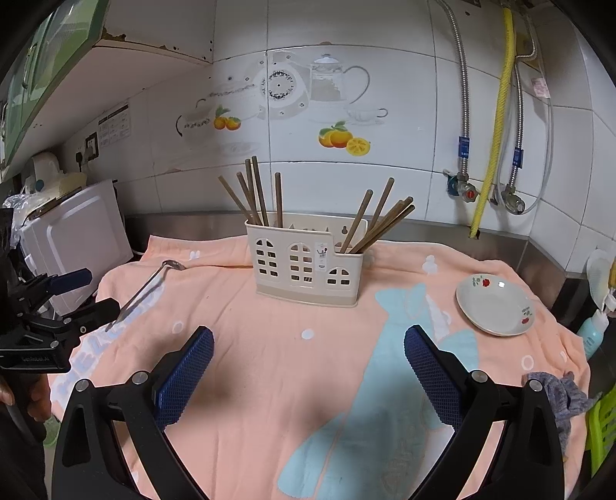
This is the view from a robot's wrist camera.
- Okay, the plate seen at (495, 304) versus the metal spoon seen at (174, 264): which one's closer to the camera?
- The plate, I think.
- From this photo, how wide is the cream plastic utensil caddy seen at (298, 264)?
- Looks like 18.7 centimeters.
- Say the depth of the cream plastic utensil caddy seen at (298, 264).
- It's roughly 38.3 centimeters from the lens.
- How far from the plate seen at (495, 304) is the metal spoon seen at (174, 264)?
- It's about 69.7 centimeters.
